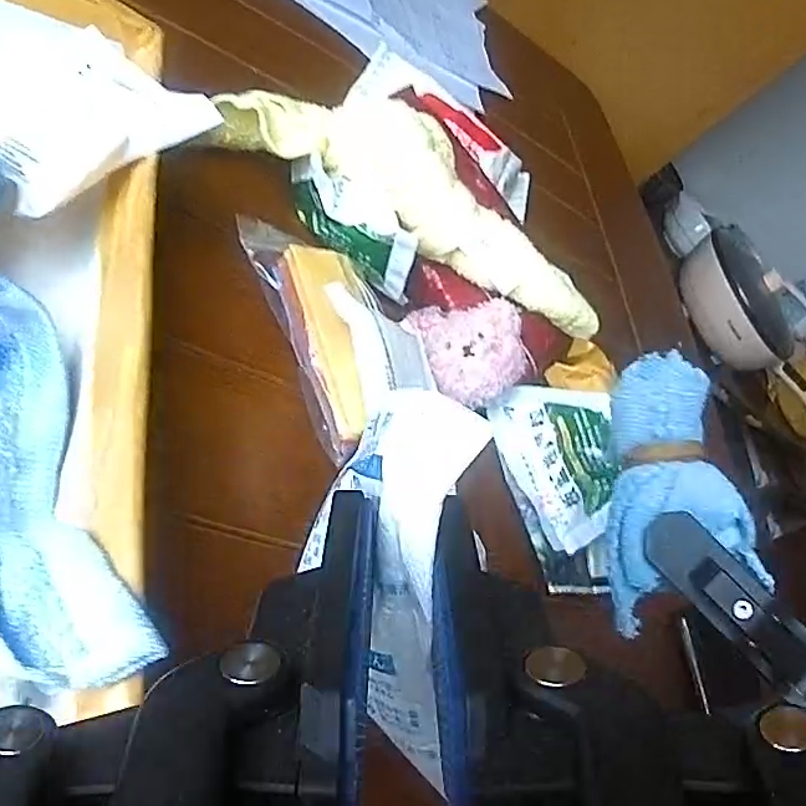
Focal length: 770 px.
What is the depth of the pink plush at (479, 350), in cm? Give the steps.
Real size ≈ 4.0 cm
Edges: (458, 310), (501, 393)
Size in the image = √((501 − 458)² + (393 − 310)²) = 93 px
Depth = focal length × real size ÷ size in the image = 770 × 4.0 ÷ 93 = 33.1 cm
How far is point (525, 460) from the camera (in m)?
0.340
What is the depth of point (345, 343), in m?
0.279
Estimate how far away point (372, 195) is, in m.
0.334
